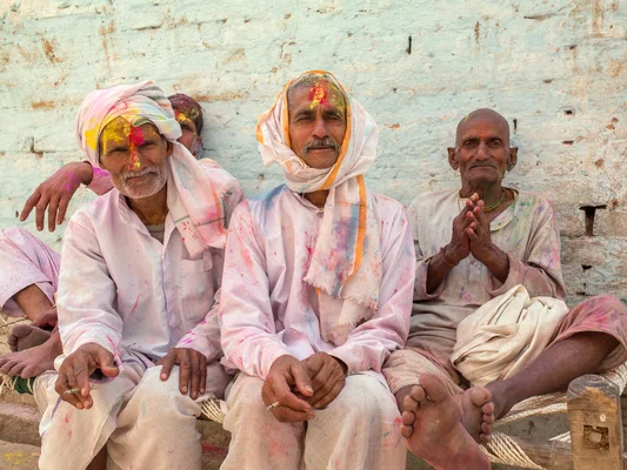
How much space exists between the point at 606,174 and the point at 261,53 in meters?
2.06

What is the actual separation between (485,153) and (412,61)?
82 cm

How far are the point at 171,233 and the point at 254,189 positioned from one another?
132cm

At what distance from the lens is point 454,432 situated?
2162 millimetres

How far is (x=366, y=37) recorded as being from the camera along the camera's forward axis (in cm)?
403

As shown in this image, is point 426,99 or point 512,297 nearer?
point 512,297

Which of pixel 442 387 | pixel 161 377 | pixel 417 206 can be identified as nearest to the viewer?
pixel 442 387

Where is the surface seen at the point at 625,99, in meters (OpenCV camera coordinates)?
(1.52, -0.66, 3.53)

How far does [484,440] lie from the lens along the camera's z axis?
2316 millimetres

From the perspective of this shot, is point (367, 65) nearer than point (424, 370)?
No

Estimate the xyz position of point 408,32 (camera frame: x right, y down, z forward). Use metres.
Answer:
(0.52, -1.11, 3.93)

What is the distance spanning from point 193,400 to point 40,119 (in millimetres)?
3048

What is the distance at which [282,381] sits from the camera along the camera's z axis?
2376mm

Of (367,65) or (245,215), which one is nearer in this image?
(245,215)

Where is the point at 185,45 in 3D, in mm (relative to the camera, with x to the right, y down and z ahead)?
(-805, -1192, 4491)

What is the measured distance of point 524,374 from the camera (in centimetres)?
265

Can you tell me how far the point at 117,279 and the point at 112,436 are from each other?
0.67 m

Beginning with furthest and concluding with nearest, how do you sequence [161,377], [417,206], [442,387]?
1. [417,206]
2. [161,377]
3. [442,387]

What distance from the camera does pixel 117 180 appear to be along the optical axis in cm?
308

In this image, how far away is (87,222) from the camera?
3.10m

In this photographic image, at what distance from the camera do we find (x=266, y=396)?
2.41 meters

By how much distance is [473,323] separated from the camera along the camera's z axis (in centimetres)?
302

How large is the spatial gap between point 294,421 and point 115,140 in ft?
4.70
